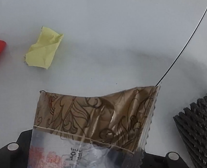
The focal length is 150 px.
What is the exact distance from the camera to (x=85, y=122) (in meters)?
0.070

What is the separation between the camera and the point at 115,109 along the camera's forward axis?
0.073 metres

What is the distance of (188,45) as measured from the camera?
21.2cm

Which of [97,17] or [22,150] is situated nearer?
[22,150]

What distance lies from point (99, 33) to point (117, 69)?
61 mm

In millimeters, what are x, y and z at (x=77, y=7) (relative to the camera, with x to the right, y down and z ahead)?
(-38, -130, 226)

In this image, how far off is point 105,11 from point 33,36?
12.2cm

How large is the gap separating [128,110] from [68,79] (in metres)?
0.124

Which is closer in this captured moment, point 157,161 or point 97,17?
point 157,161

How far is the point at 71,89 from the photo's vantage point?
178 millimetres

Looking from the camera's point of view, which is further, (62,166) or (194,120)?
(194,120)

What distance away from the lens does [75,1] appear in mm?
231

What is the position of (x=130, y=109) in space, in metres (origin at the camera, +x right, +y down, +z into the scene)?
(0.014, 0.012, 0.073)

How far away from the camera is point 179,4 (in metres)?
0.248

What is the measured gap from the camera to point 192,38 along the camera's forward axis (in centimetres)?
21.8

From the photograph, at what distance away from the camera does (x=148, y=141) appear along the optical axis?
0.162m

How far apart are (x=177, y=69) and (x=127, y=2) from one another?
0.464ft
